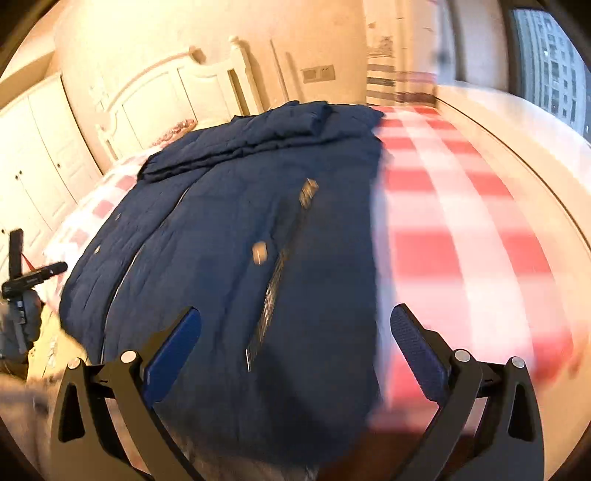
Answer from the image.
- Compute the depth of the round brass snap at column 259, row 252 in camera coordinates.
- Roughly 18.6 centimetres.
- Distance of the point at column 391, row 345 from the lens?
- I'd say 12.2 centimetres.
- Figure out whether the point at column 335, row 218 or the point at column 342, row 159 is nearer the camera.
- The point at column 335, row 218 is nearer.
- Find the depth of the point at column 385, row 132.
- Looks like 34.1 centimetres.
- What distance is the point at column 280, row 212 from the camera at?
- 21.7 centimetres, roughly.
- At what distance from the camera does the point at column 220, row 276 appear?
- It's about 17.6 centimetres away.
